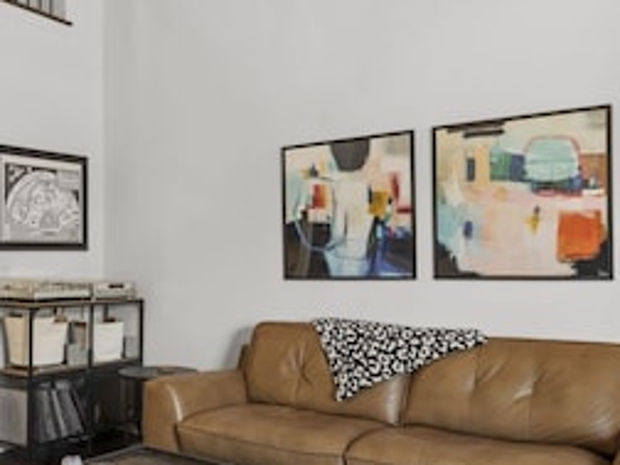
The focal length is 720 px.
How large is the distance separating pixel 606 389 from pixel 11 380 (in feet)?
9.83

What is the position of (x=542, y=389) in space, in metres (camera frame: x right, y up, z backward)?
(0.93, -0.67, -3.27)

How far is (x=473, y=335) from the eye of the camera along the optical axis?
11.7ft

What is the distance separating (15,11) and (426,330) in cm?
306

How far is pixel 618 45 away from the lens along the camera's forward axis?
3.52 m

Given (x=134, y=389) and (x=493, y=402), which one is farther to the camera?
(x=134, y=389)

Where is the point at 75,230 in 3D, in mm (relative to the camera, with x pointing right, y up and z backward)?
(-1574, 19, -4629)

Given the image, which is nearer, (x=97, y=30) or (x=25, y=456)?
(x=25, y=456)

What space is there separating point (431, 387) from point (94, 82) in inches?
119

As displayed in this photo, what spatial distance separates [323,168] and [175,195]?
1.05 meters

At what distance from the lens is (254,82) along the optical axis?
4.36 m

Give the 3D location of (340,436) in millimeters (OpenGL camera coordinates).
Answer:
(110, -864, -3090)

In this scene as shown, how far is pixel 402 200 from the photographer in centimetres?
392

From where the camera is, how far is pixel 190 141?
4.55 metres

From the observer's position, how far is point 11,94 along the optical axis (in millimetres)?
4212

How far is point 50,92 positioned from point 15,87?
0.94ft

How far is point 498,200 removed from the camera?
368 centimetres

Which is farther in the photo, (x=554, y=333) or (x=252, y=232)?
(x=252, y=232)

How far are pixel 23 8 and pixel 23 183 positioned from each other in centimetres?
109

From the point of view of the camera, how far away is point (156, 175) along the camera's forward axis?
4675mm

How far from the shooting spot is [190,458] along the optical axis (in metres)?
2.62

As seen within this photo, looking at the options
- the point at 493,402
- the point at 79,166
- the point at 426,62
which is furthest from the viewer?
the point at 79,166

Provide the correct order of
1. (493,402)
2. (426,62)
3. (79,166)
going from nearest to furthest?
(493,402), (426,62), (79,166)
